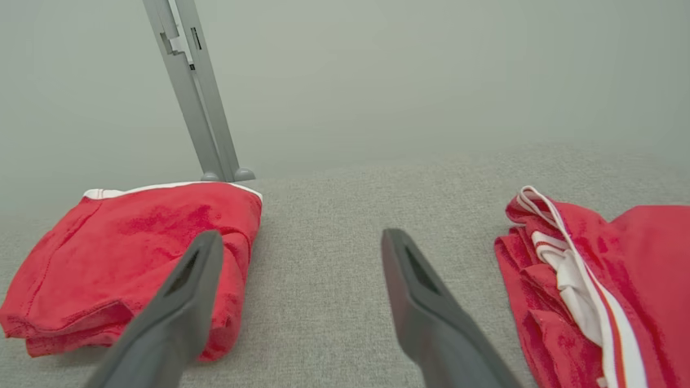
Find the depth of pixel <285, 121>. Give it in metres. 0.737 m
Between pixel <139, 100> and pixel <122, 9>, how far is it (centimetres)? 15.4 cm
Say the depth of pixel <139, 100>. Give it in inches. 27.5 in
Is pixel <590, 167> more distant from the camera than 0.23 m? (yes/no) yes
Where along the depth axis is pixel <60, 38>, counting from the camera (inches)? 25.1 in
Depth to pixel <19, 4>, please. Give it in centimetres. 60.3 cm
